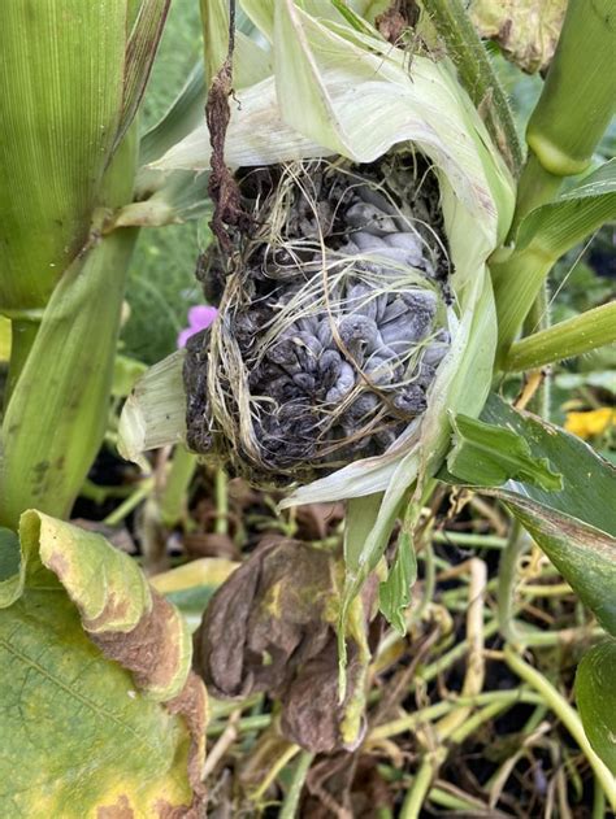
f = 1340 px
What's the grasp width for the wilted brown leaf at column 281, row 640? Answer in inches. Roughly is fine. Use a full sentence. The wilted brown leaf at column 281, row 640 measures 4 inches across.
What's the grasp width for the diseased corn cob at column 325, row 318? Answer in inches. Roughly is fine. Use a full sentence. The diseased corn cob at column 325, row 318 measures 4 inches across.
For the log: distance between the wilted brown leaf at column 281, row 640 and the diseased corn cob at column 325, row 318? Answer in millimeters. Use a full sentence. The estimated distance from the diseased corn cob at column 325, row 318 to the wilted brown leaf at column 281, row 640 is 222 millimeters.
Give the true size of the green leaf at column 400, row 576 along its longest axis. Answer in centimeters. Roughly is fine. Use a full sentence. End to end, the green leaf at column 400, row 576 spans about 5 centimeters.
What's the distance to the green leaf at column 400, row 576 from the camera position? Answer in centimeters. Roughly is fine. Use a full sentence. The camera sees the green leaf at column 400, row 576 at a depth of 56 centimeters.
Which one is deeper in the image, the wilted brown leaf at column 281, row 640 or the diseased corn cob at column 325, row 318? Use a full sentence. Looking at the diseased corn cob at column 325, row 318 and the wilted brown leaf at column 281, row 640, the one further back is the wilted brown leaf.
